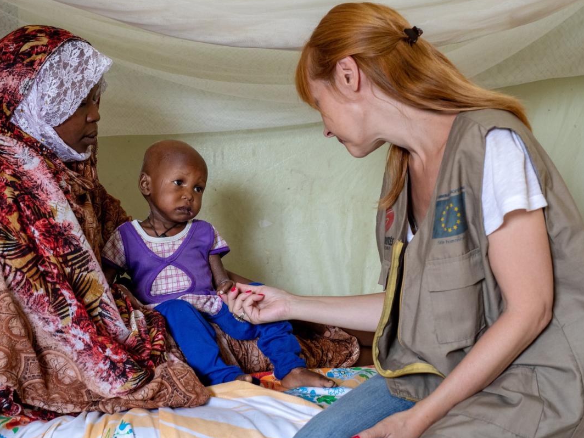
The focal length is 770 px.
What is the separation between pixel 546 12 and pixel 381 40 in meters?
0.87

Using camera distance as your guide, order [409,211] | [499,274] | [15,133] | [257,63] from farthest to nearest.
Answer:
[257,63]
[15,133]
[409,211]
[499,274]

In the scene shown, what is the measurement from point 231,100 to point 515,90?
106cm

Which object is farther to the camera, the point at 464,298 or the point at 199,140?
the point at 199,140

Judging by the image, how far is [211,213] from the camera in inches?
123

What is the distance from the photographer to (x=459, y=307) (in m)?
1.51

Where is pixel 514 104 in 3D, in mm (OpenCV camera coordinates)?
(446, -230, 1541)

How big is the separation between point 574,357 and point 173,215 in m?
1.38

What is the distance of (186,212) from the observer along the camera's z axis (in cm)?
245

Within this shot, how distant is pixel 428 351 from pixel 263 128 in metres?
1.64

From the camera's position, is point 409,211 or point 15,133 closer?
point 409,211

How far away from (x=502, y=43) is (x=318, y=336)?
111 centimetres

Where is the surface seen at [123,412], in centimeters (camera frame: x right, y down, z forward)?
(-43, 49, 196)

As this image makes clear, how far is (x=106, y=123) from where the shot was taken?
2797mm

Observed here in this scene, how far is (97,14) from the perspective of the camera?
6.88 feet

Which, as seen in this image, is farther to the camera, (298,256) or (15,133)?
(298,256)

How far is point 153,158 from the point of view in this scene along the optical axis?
2.49 metres

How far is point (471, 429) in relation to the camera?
54.8 inches

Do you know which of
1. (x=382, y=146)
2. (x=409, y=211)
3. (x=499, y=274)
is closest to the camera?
(x=499, y=274)

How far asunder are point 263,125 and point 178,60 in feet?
1.57

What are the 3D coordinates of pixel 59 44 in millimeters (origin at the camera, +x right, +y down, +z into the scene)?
(-652, -490, 2141)

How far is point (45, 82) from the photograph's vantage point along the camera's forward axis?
6.92 ft

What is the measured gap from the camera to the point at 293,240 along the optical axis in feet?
10.4
